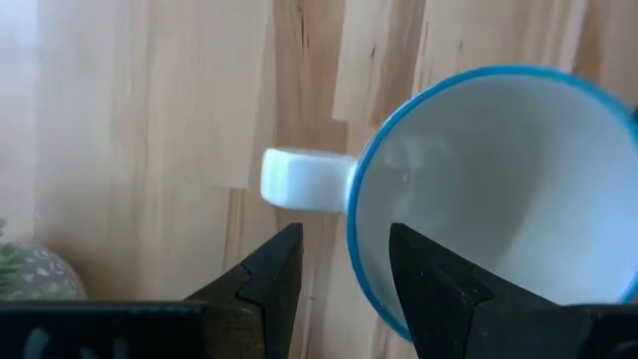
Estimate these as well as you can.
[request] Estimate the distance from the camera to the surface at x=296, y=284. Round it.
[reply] Around 0.09 m
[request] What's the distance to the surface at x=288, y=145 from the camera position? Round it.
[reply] Around 0.19 m
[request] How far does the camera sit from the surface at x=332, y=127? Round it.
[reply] Around 0.19 m
